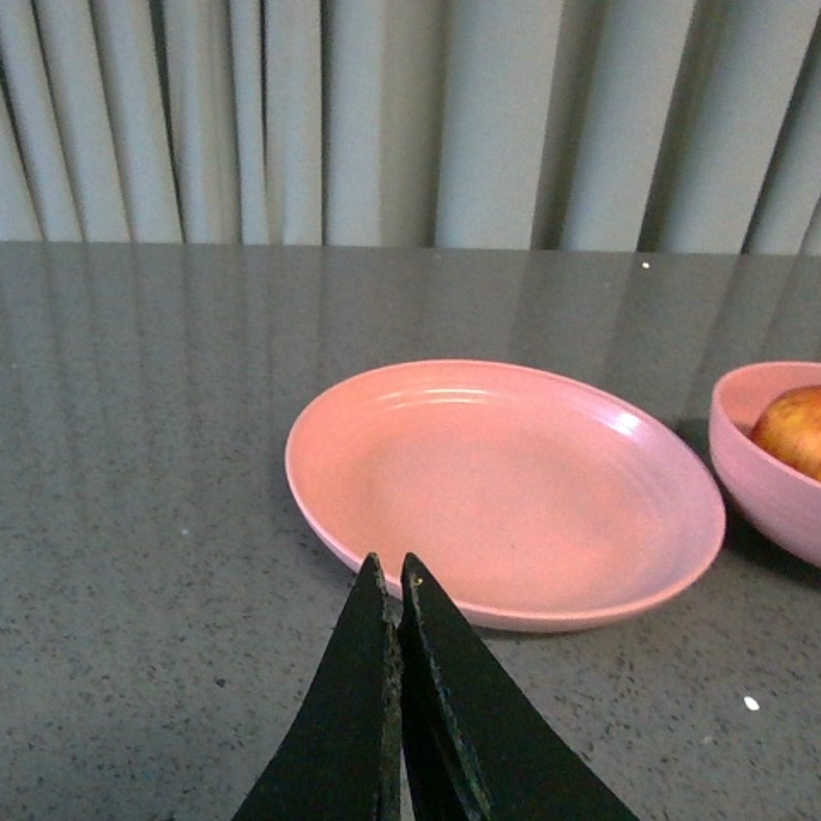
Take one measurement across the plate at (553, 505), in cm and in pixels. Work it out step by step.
Real size ~ 18.8 cm
Edges: (294, 425), (709, 563)
Size in the image = sqrt((709 - 294)**2 + (563 - 425)**2) = 437 px
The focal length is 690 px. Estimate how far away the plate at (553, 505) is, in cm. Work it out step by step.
Distance from the camera = focal length * real size / size in the image = 690 * 18.8 / 437 = 29.7 cm
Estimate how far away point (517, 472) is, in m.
0.350
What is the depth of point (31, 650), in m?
0.254
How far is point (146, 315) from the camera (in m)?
0.535
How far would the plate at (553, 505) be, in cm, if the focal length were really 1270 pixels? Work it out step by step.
Distance from the camera = focal length * real size / size in the image = 1270 * 18.8 / 437 = 54.6 cm
